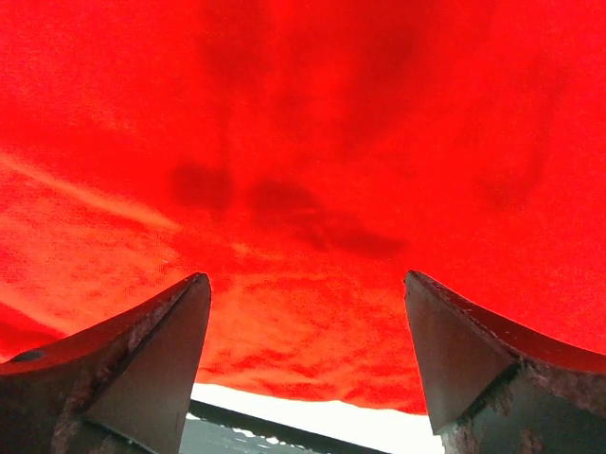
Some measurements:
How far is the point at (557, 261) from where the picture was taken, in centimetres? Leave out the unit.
14.3
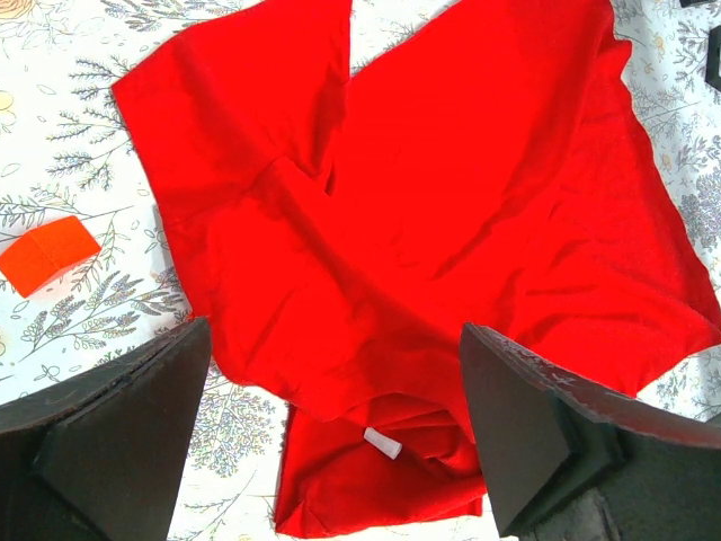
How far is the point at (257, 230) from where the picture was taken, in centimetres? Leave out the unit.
29.4
